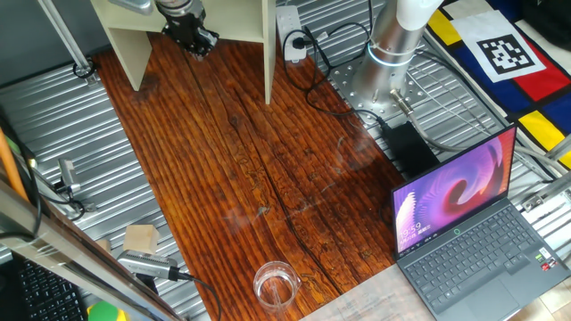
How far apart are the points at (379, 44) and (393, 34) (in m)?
0.055
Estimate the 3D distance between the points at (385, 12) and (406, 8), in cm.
7.9
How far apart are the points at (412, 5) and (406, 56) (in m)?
0.181
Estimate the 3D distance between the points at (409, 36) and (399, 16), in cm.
7.3
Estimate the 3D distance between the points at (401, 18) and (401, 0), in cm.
5.6
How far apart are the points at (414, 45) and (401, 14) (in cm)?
13.3
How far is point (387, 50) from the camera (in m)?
1.038
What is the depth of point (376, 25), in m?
1.023
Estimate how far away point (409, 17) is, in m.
0.929
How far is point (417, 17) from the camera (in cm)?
93.5
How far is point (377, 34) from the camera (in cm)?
102.9
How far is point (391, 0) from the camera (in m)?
0.930
